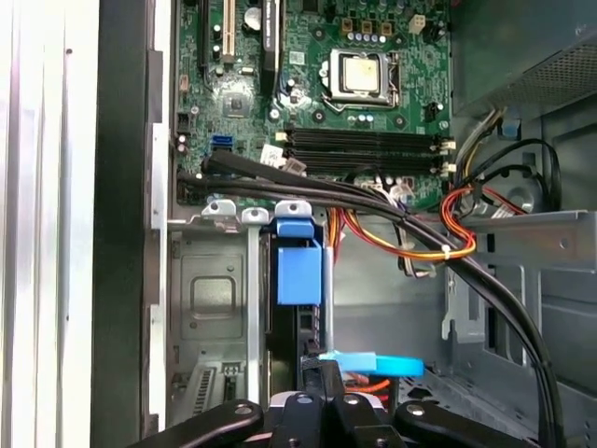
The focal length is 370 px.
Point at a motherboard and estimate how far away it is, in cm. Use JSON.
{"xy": [326, 89], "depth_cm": 32.3}
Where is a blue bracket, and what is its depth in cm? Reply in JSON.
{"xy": [299, 263], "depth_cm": 17.2}
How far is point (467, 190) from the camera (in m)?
0.30
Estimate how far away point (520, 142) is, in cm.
31.8
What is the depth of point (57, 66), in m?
0.31
